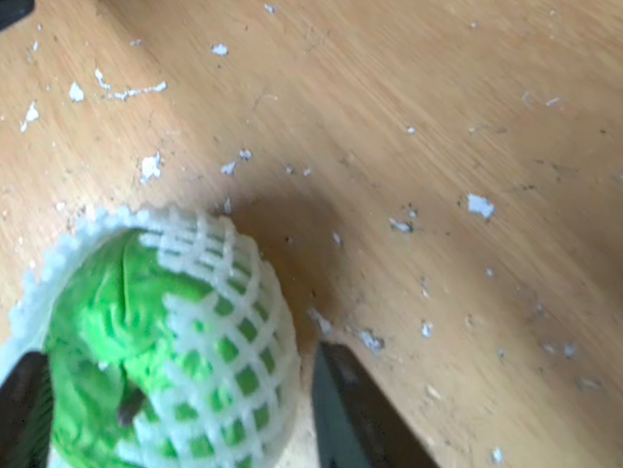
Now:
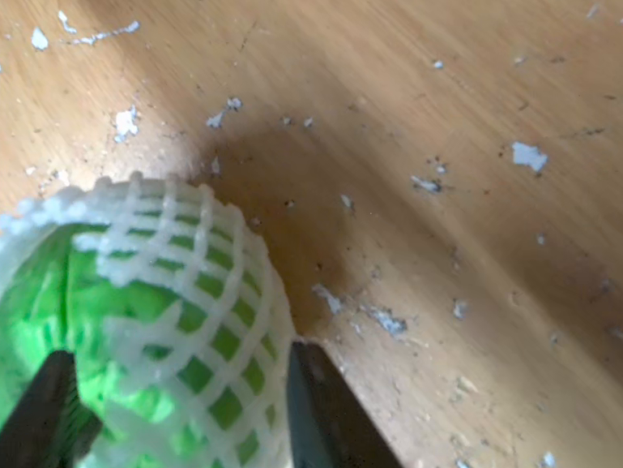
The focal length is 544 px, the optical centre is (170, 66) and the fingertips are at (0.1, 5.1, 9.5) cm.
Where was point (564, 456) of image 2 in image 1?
[509, 452]
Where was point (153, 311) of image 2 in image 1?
[197, 296]
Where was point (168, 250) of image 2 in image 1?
[205, 255]
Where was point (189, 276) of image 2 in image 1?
[222, 276]
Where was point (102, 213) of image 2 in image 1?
[156, 223]
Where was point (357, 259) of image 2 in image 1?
[344, 287]
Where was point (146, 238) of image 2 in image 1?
[188, 245]
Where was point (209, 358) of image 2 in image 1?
[236, 338]
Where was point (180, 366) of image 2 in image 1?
[215, 340]
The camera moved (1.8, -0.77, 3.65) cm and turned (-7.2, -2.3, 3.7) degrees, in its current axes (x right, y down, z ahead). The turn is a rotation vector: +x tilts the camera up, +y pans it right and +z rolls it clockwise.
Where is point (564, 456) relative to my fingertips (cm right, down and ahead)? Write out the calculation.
Match in image 1: (509, 452)
Lens distortion: small
With the camera's turn undone = (509, 452) rotated by (7.2, 2.3, -3.7) degrees = (535, 344)
Shift in y = 344 - 456 = -112 px
Pixels from centre = 344 - 66 = 278 px
Depth = (focal length · move down - pixels from centre · move ahead) / shift = (544 · (-0.77) - 278 · 3.65) / (-112) = (-418.88 - 1014.7) / (-112) = -1433.58 / (-112) = 12.8 cm
Right of the camera ≈ 9.3 cm
Down from the camera ≈ 8.6 cm
Offset = (right, down, depth) - fingertips = (9.3, 8.6, 12.8) - (0.1, 5.1, 9.5) = (9.2, 3.5, 3.3) cm
Between the fingers? no
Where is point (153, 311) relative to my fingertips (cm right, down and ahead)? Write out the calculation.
Match in image 1: (197, 296)
Lens distortion: small
With the camera's turn undone = (197, 296) rotated by (7.2, 2.3, -3.7) degrees = (229, 217)
Shift in y = 217 - 311 = -94 px
Pixels from centre = 217 - 66 = 151 px
Depth = (focal length · move down - pixels from centre · move ahead) / shift = (544 · (-0.77) - 151 · 3.65) / (-94) = (-418.88 - 551.15) / (-94) = -970.03 / (-94) = 10.3 cm
Right of the camera ≈ -0.3 cm
Down from the camera ≈ 4.3 cm
Offset = (right, down, depth) - fingertips = (-0.3, 4.3, 10.3) - (0.1, 5.1, 9.5) = (-0.4, -0.8, 0.8) cm
Between the fingers? maybe
